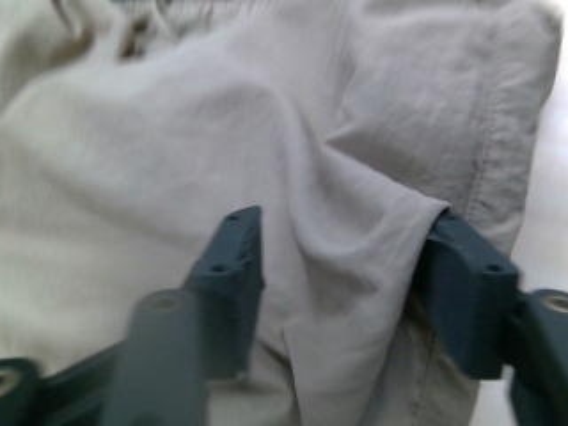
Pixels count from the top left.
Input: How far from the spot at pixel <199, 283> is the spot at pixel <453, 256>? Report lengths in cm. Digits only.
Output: 5
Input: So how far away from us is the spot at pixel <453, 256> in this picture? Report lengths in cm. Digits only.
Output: 8
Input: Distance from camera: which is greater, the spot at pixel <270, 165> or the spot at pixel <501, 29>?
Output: spot at pixel <270, 165>
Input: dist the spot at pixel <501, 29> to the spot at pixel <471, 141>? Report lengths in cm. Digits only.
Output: 4
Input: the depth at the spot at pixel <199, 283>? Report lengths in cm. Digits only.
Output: 7
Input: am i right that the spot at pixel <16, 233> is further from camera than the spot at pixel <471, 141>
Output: Yes
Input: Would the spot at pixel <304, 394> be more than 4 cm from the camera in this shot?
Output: Yes
